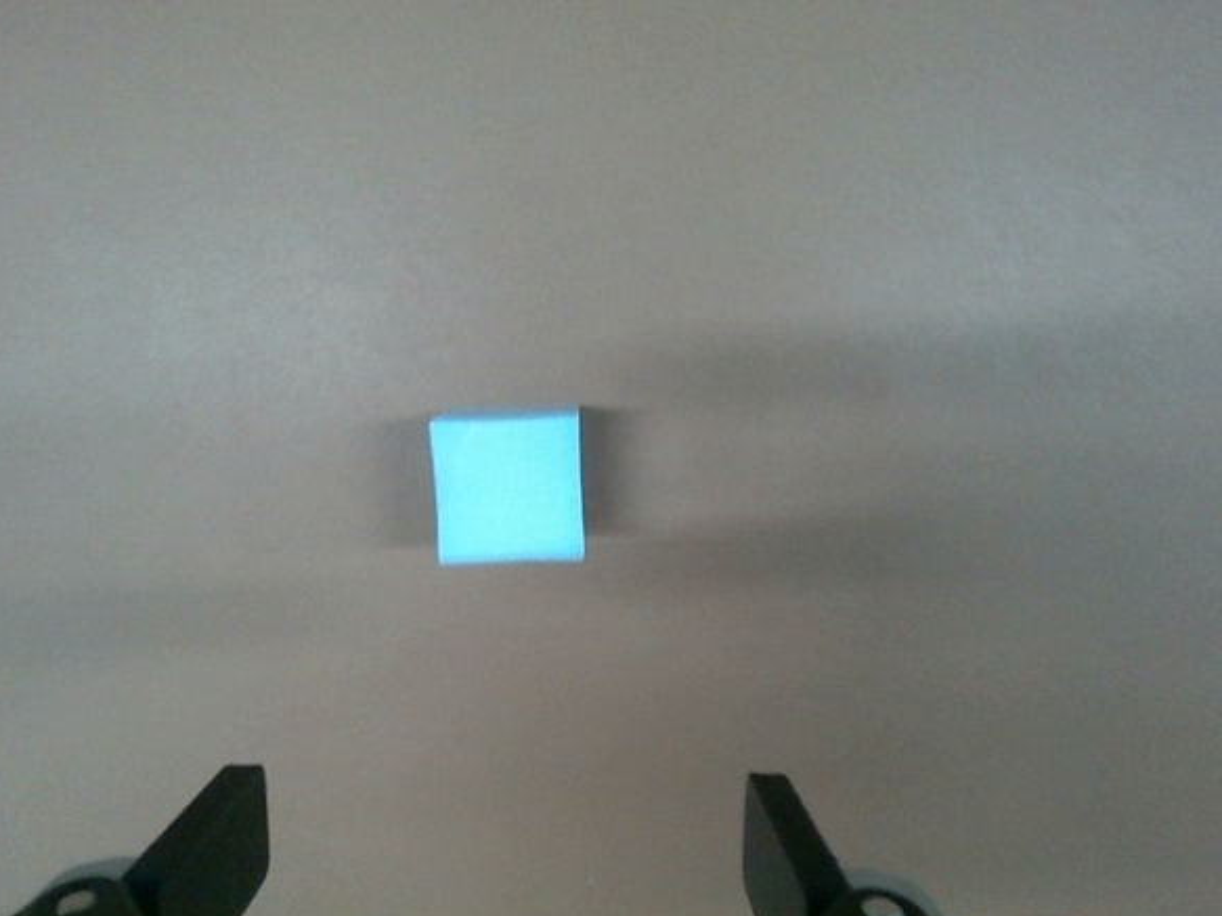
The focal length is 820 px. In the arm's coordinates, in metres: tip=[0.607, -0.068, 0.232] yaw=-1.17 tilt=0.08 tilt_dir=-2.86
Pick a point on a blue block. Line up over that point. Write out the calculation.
Blue block: at (506, 466)
Spot straight below the gripper: (541, 560)
Error right in the image ≈ -0.010 m
Error up in the image ≈ 0.053 m
Image right, in the arm's axes = (cos(yaw), sin(yaw)) = (cos(-1.17), sin(-1.17)) = (0.390, -0.921)
Image up, in the arm's axes = (-sin(yaw), cos(yaw)) = (0.921, 0.390)
Move = error right × image right + error up × image up = -0.010 × (0.390, -0.921) + 0.053 × (0.921, 0.390) = (0.045, 0.030) m
Target = tip + move = (0.607, -0.068) + (0.045, 0.030) = (0.652, -0.038) m
Distance to move = √(0.045² + 0.030²) = 0.054 m
Lined up to begin with (within 0.02 m)? 0.054 ≥ 0.02, so no
